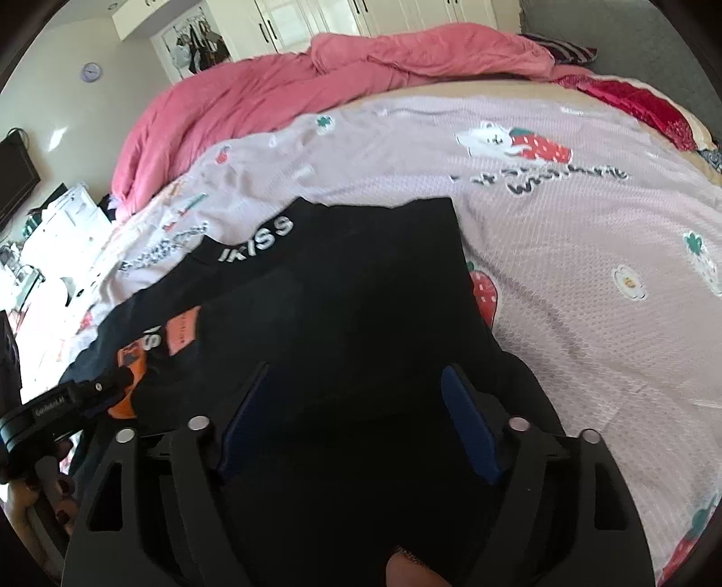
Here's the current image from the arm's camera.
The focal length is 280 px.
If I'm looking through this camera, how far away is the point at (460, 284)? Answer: 16.8 cm
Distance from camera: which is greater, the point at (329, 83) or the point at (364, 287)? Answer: the point at (329, 83)
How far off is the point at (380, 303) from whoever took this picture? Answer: 17.9 cm
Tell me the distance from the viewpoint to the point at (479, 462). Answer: 6.6 cm
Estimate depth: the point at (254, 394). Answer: 9.1 cm
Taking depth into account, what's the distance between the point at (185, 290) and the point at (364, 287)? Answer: 20.5 cm
